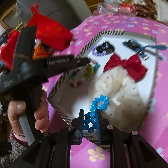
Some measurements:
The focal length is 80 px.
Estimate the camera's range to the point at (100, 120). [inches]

3.3 in

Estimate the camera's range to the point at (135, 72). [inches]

5.5 in

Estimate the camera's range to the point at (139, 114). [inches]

4.3 in

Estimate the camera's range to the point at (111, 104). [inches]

5.1 in

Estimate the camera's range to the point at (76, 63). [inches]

5.4 in

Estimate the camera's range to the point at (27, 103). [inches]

3.7 in

